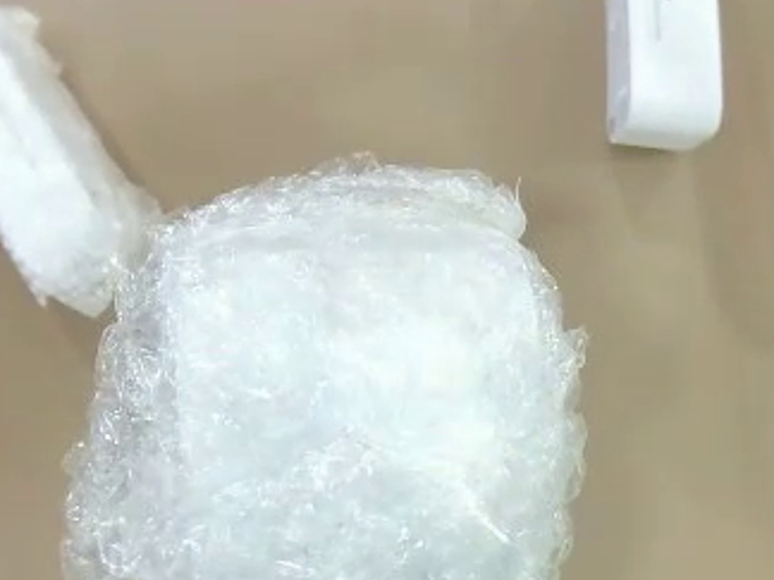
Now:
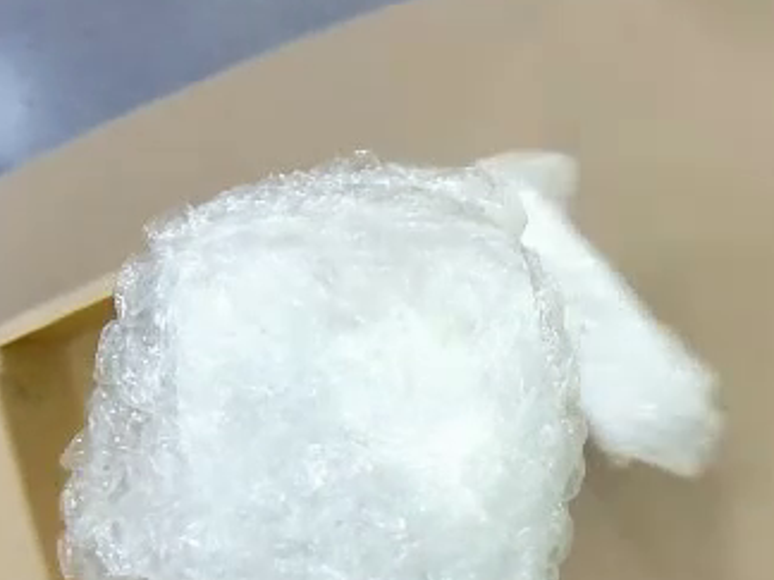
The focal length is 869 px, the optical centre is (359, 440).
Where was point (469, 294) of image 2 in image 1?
moved
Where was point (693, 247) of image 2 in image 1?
[193, 99]
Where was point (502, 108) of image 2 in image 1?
out of view
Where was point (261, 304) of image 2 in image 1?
moved
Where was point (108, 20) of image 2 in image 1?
out of view
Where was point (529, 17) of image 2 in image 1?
out of view
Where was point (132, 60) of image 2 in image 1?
out of view
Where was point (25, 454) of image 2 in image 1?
out of view
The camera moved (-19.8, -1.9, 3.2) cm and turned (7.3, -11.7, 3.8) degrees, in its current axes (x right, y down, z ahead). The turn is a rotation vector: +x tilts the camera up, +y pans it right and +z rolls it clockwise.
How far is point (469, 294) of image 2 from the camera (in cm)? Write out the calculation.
Match in image 1: it moved, so can't triangulate
Depth ≈ 10.2 cm
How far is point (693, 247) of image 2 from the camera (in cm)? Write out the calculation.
Match in image 1: (193, 99)
Lens distortion: too large to triangulate
Depth ≈ 46.3 cm
